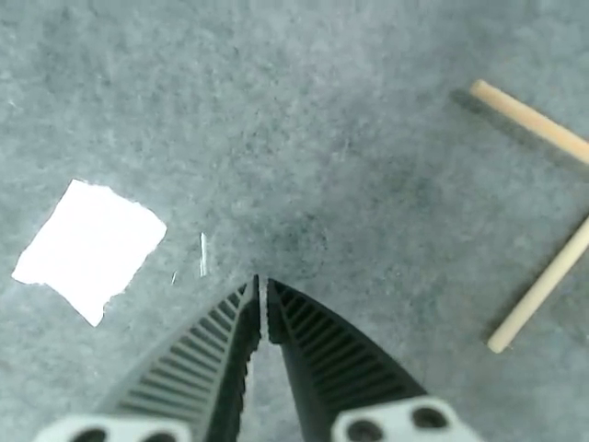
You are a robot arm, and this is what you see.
**Question:** Give your best guess for how wide the white paper scrap is. (in millimeters)
**Answer:** 32

